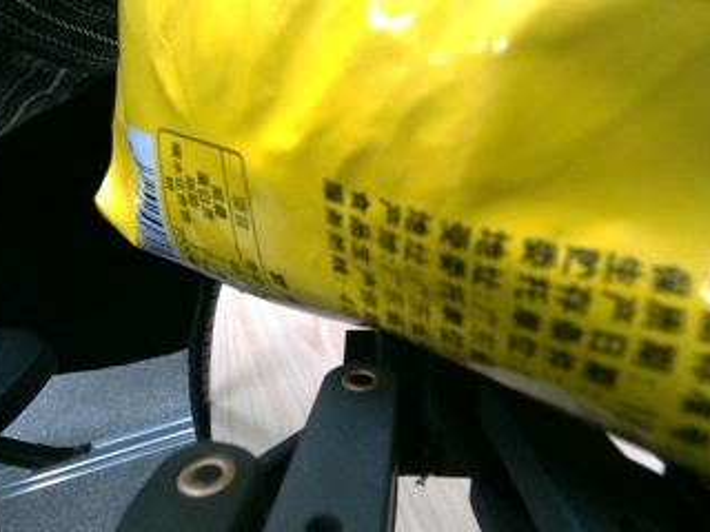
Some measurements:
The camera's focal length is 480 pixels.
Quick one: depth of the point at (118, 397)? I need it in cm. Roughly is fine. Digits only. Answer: 128
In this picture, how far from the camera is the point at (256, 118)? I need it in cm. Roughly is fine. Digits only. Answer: 6
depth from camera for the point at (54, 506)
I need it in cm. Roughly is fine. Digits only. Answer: 101
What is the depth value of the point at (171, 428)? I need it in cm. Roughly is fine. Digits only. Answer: 115
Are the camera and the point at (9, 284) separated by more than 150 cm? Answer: No.
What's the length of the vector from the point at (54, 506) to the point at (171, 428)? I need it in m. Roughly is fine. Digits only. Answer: 0.26
